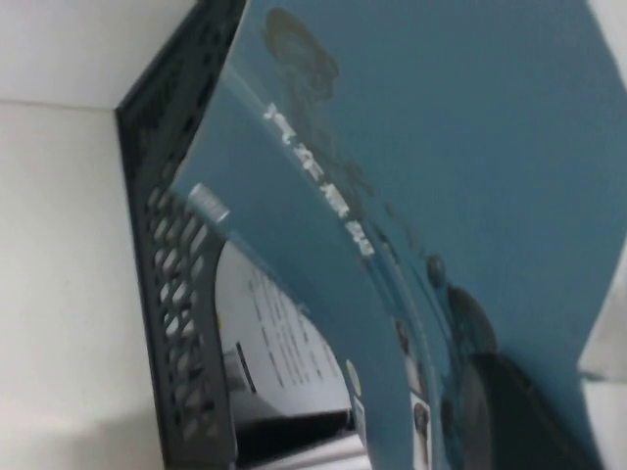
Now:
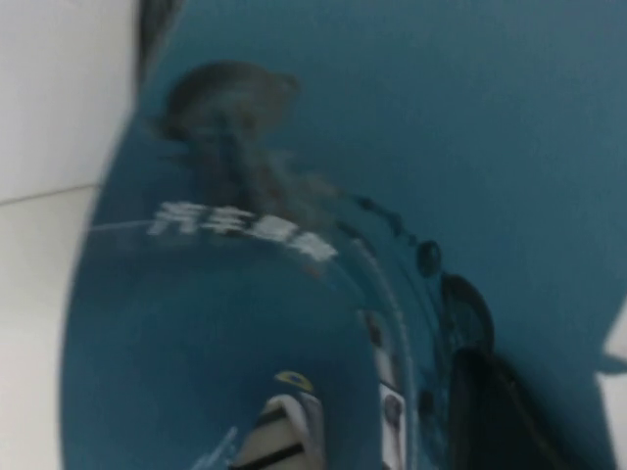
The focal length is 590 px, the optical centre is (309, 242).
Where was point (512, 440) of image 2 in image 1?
on the gripper
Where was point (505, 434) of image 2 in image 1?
on the gripper
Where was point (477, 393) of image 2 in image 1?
on the gripper
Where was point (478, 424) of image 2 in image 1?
on the gripper
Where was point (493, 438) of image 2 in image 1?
on the gripper
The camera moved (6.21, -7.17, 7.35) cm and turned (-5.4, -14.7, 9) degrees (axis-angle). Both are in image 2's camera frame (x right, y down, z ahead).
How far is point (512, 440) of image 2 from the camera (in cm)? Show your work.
In image 1: it moves with the camera, so can't triangulate
Depth by eye ≈ 7.7 cm
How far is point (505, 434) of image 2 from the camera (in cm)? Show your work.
In image 1: it moves with the camera, so can't triangulate
Depth by eye ≈ 7.9 cm
